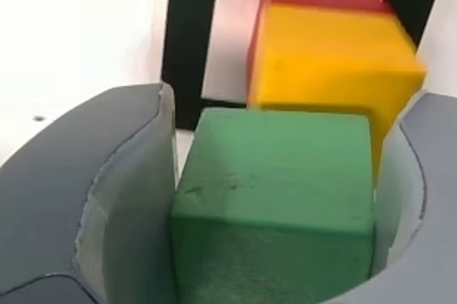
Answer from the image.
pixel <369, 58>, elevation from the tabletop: 8.1 cm.
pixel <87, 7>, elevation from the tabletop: 0.0 cm.
